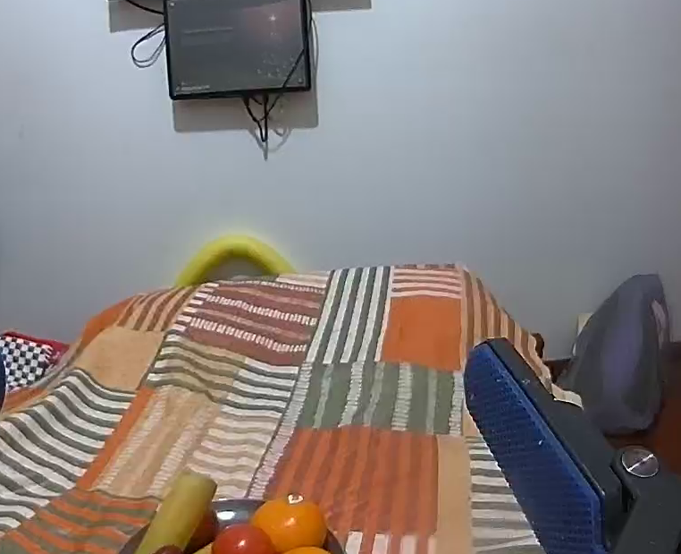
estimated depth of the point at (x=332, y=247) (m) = 1.6
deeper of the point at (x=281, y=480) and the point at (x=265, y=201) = point at (x=265, y=201)
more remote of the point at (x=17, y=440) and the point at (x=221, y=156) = point at (x=221, y=156)
